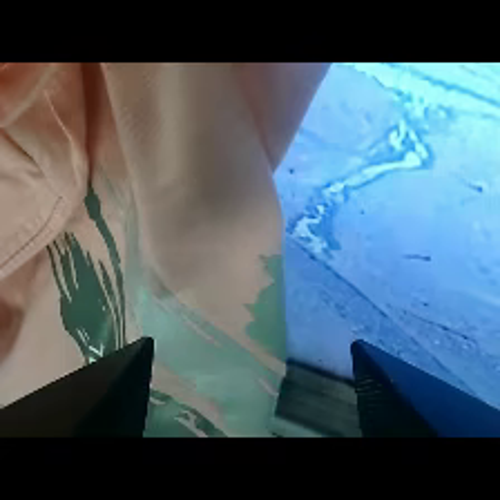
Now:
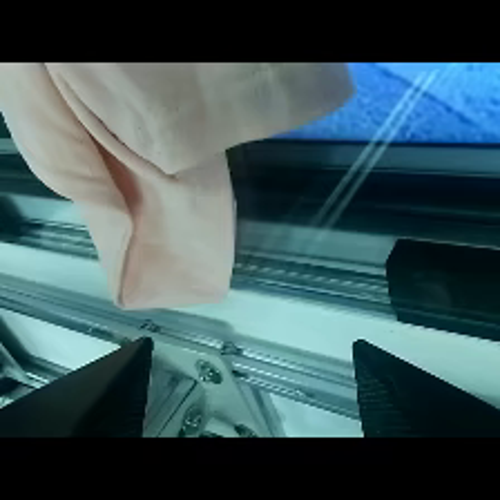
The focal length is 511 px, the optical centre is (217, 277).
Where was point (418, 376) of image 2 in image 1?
on the gripper
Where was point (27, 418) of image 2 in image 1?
on the gripper
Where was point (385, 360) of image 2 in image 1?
on the gripper
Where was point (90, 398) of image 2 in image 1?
on the gripper
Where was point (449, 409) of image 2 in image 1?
on the gripper
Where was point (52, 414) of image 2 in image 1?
on the gripper
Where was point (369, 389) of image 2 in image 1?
on the gripper
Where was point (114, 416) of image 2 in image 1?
on the gripper
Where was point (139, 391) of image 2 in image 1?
on the gripper
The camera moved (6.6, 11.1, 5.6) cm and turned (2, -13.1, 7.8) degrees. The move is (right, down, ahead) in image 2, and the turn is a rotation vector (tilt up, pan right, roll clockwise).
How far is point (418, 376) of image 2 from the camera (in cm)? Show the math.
In image 1: it moves with the camera, so can't triangulate
Depth ~ 13.1 cm
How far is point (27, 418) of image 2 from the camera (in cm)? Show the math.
In image 1: it moves with the camera, so can't triangulate
Depth ~ 10.5 cm
